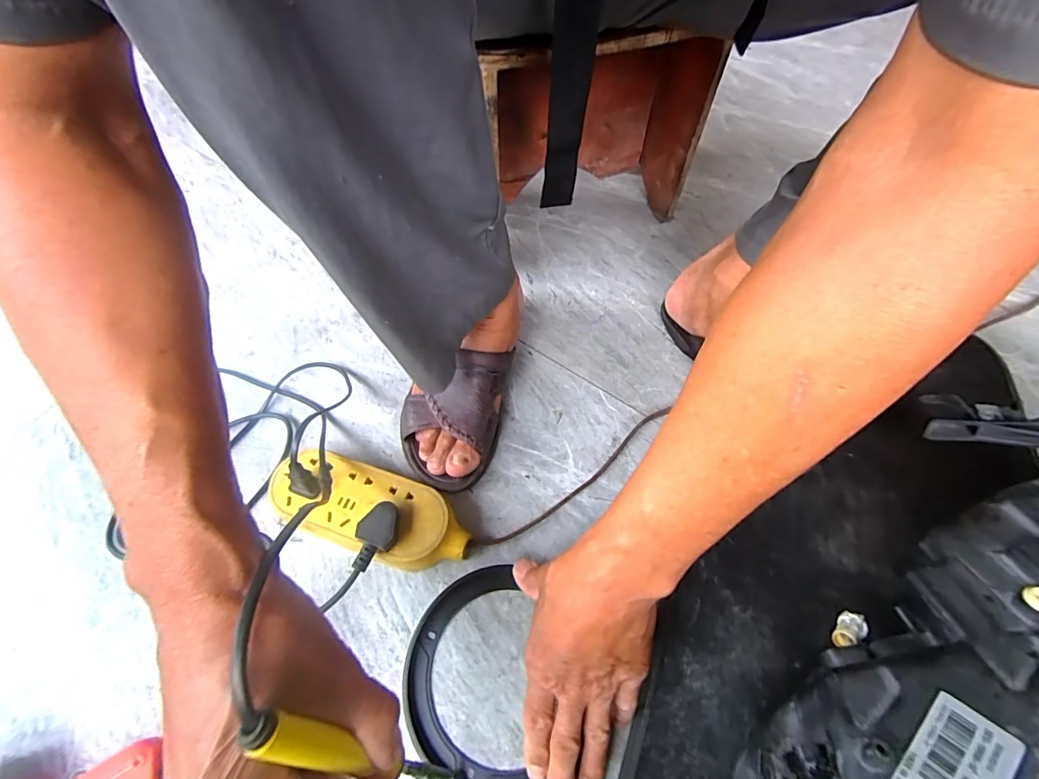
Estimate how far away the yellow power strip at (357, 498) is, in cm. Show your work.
Edge pixels: (273, 474), (466, 550)
Actual size ~ 19.0 cm
Size in the image = sqrt((466 - 273)**2 + (550 - 474)**2) = 207 px
Focal length ~ 450 px
Distance from the camera = focal length * actual size / size in the image = 450 * 19.0 / 207 = 41.3 cm
